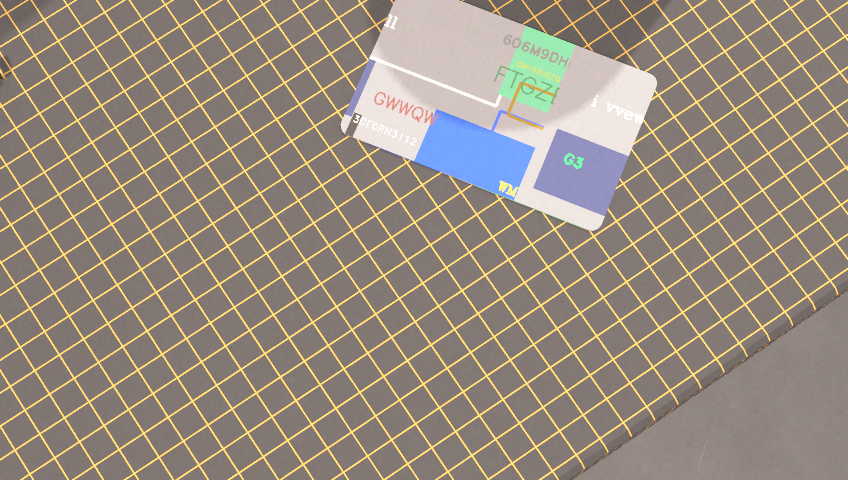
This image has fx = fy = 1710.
depth at pixel x=42, y=441 (centimeters) ... 50.6
point-to-point distance the card at x=501, y=107–pixel x=514, y=45 (centimeters) ... 2.1
3D distance between pixel x=595, y=124 and pixel x=42, y=441 (centimeters) ... 19.2
distance from camera to the card at x=501, y=107 (centimeters) ... 52.9
